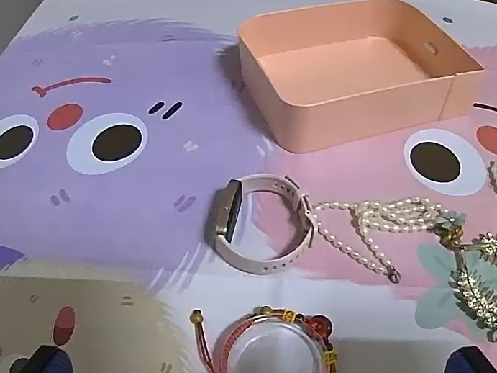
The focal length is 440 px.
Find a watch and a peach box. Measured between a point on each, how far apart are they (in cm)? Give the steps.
Watch: at (229, 196), depth ≈ 27.8 cm
Peach box: at (334, 73), depth ≈ 37.0 cm
Gap across the image ≈ 14.4 cm
Depth gap = 37.0 − 27.8 = 9.2 cm
Distance = √(gap across the image² + depth gap²) = √(14.4² + 9.2²) = 17.1 cm
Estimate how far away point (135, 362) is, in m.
0.232
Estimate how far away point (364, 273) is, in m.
0.263
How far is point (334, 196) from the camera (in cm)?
29.7
